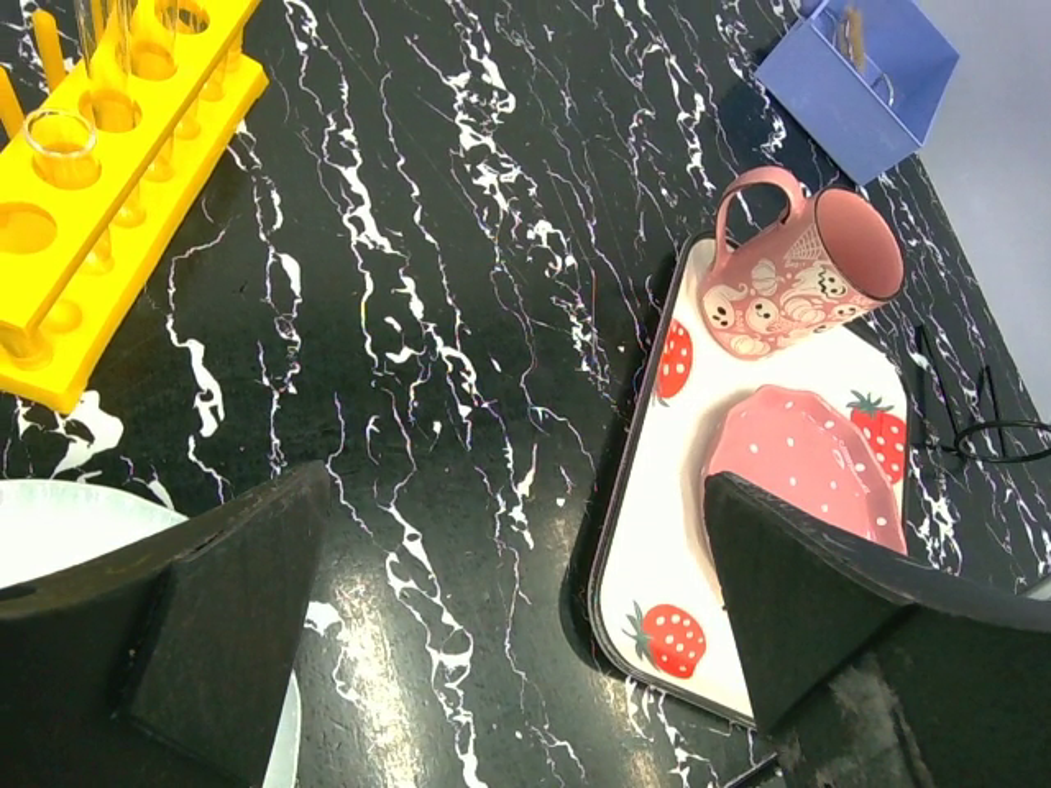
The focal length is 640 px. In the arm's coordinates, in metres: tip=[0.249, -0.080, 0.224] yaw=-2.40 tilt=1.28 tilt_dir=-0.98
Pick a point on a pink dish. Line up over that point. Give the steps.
Pink dish: pixel (785, 442)
Where the gripper would land: (339, 573)
Offset right in the image ≈ 0.319 m
Offset up in the image ≈ 0.114 m
Image right, in the arm's axes = (cos(yaw), sin(yaw)) = (cos(-2.40), sin(-2.40)) = (-0.737, -0.675)
Image up, in the arm's axes = (-sin(yaw), cos(yaw)) = (0.675, -0.737)
Move = offset right × image right + offset up × image up = 0.319 × (-0.737, -0.675) + 0.114 × (0.675, -0.737) = (-0.158, -0.299) m
New position = tip + move = (0.249, -0.080) + (-0.158, -0.299) = (0.091, -0.379) m
Distance to move = √((-0.158)² + (-0.299)²) = 0.338 m
Lined up before moving (within 0.02 m)? 0.338 ≥ 0.02, so no
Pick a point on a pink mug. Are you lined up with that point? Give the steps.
Pink mug: pixel (823, 266)
Where the gripper would land: (339, 573)
Offset right in the image ≈ 0.256 m
Offset up in the image ≈ 0.192 m
Image right, in the arm's axes = (cos(yaw), sin(yaw)) = (cos(-2.40), sin(-2.40)) = (-0.737, -0.675)
Image up, in the arm's axes = (-sin(yaw), cos(yaw)) = (0.675, -0.737)
Move = offset right × image right + offset up × image up = 0.256 × (-0.737, -0.675) + 0.192 × (0.675, -0.737) = (-0.059, -0.314) m
New position = tip + move = (0.249, -0.080) + (-0.059, -0.314) = (0.190, -0.394) m
Distance to move = √((-0.059)² + (-0.314)²) = 0.319 m
Lined up (within 0.02 m)? 0.319 ≥ 0.02, so no
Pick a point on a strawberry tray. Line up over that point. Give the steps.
Strawberry tray: pixel (662, 624)
Where the gripper would land: (339, 573)
Offset right in the image ≈ 0.200 m
Offset up in the image ≈ -0.020 m
Image right, in the arm's axes = (cos(yaw), sin(yaw)) = (cos(-2.40), sin(-2.40)) = (-0.737, -0.675)
Image up, in the arm's axes = (-sin(yaw), cos(yaw)) = (0.675, -0.737)
Move = offset right × image right + offset up × image up = 0.200 × (-0.737, -0.675) + (-0.020) × (0.675, -0.737) = (-0.161, -0.120) m
New position = tip + move = (0.249, -0.080) + (-0.161, -0.120) = (0.088, -0.200) m
Distance to move = √((-0.161)² + (-0.120)²) = 0.201 m
Lined up before moving (within 0.02 m)? 0.201 ≥ 0.02, so no
